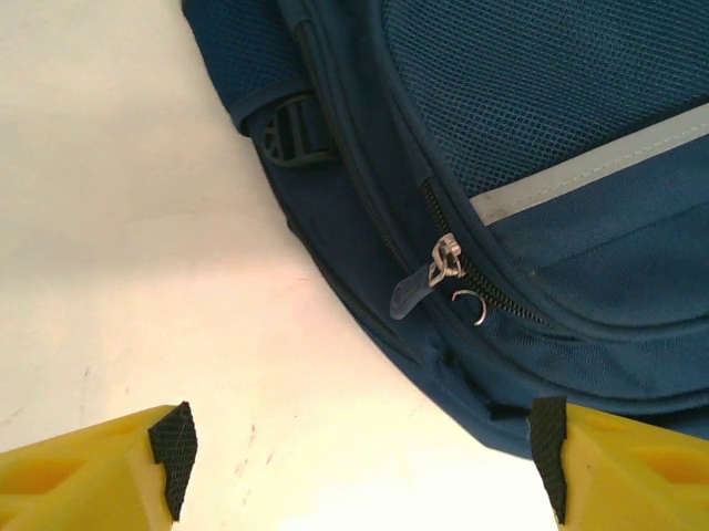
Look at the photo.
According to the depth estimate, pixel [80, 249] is 22.5 centimetres from the camera.
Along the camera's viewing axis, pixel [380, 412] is 22.8 centimetres out.
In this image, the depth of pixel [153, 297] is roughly 22.5 centimetres.
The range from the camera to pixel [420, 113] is 14.3 centimetres.
